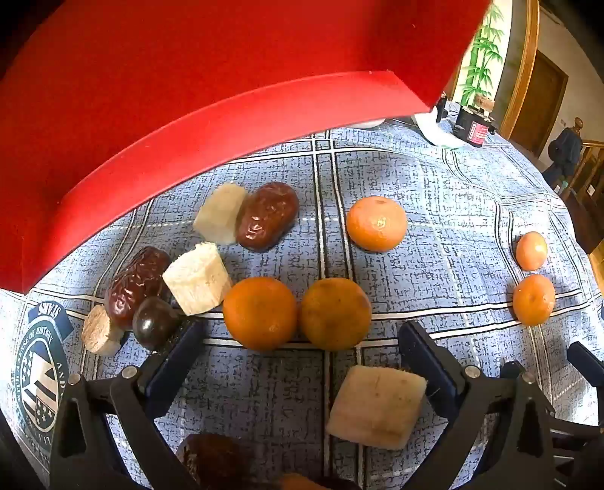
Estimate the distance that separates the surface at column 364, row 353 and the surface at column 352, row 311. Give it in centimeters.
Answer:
3.2cm.
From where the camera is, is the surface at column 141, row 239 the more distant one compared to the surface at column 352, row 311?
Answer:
Yes.
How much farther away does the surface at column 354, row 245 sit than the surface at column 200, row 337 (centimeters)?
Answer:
4.4cm.
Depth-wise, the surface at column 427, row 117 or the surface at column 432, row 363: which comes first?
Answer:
The surface at column 432, row 363.
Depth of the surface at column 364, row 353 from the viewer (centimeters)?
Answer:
10.5cm.
